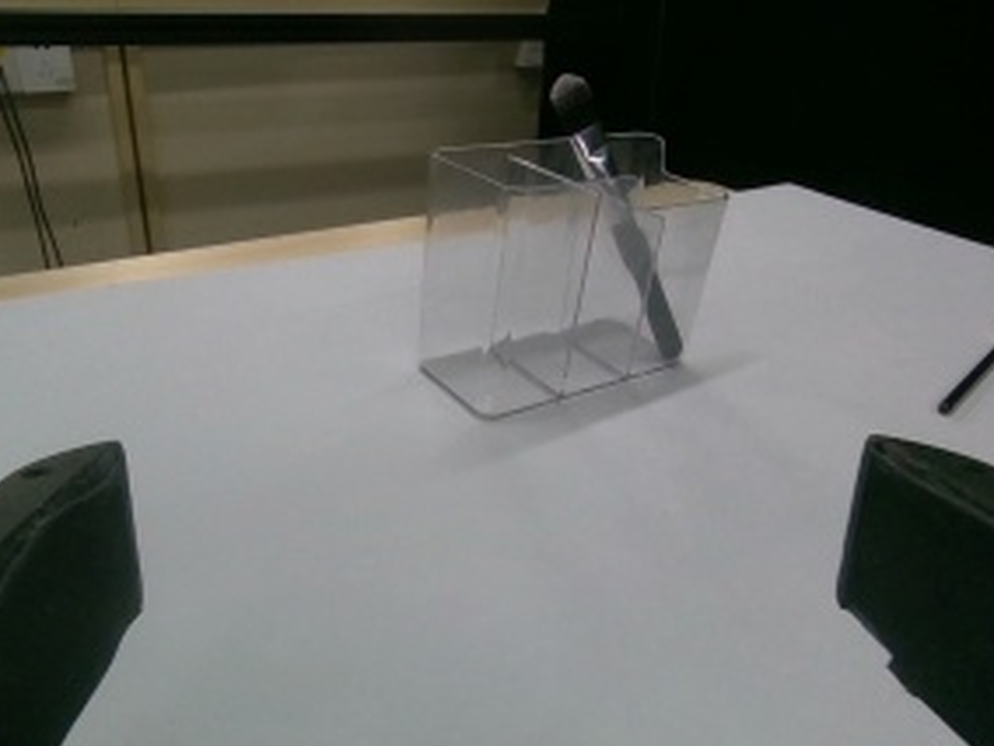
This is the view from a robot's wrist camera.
The physical width of the holder comes out to 5.1 inches.
Looking through the camera, the holder is about 11.8 inches away.
